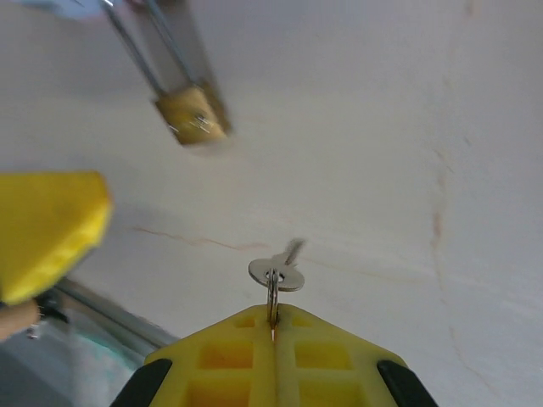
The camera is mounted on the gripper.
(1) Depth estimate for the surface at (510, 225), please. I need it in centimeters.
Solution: 11.7
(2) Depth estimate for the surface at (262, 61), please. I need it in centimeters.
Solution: 14.6
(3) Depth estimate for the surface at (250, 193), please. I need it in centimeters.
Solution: 16.5
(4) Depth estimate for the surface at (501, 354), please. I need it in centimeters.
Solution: 12.8
